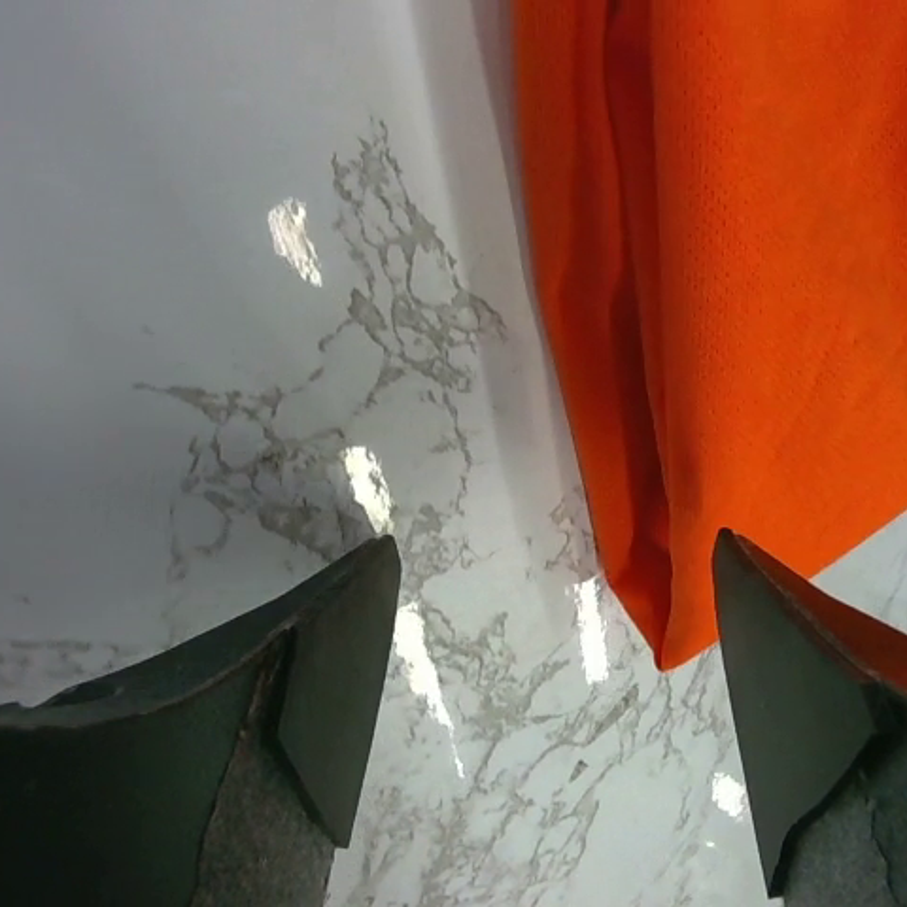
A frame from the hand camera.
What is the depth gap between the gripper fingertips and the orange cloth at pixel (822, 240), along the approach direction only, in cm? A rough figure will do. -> 5cm or so.
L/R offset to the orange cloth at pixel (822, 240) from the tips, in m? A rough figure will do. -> It comes to 0.05m right.
